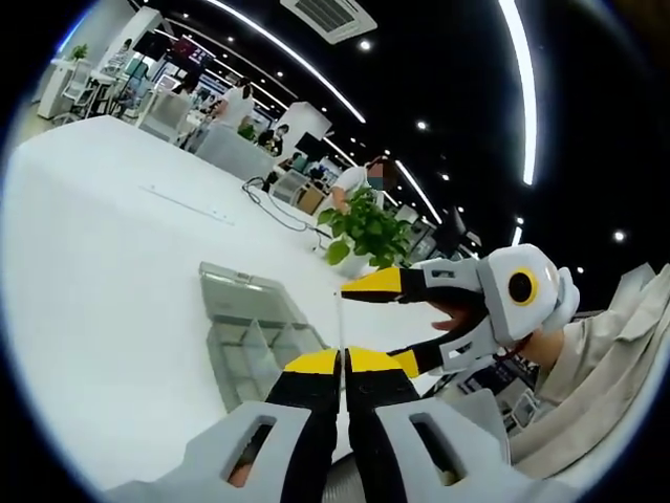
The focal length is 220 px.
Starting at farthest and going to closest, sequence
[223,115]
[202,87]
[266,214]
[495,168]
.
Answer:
[202,87] → [495,168] → [223,115] → [266,214]

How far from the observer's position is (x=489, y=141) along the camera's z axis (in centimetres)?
253.1

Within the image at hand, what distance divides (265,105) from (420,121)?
4321 millimetres

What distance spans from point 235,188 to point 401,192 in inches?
206.76

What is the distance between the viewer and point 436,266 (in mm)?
169

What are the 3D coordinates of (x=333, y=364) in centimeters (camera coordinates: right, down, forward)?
(-0.1, 5.1, 9.2)

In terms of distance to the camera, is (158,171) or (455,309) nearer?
(455,309)

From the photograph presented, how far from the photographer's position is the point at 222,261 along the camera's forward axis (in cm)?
38.8

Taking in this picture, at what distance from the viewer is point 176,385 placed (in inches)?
5.73

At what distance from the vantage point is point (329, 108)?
15.947 ft

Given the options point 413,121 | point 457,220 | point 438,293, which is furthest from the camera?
point 413,121

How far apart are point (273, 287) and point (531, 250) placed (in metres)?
0.372

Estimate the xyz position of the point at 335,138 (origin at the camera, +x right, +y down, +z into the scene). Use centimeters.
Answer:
(-1.5, -322.7, 575.1)

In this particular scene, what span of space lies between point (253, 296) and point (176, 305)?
0.406ft

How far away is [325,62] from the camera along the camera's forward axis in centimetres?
306.3

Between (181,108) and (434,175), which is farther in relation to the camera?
(434,175)

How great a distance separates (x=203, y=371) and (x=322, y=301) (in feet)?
1.172

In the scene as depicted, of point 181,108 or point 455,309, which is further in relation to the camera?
point 181,108

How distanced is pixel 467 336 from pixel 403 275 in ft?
0.243

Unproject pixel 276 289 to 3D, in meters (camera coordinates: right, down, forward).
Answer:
(-0.105, 0.068, 0.381)

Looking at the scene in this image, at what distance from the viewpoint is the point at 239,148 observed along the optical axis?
1.049 metres

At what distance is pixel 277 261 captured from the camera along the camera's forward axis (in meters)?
0.550

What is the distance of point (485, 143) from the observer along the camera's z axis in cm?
260.5
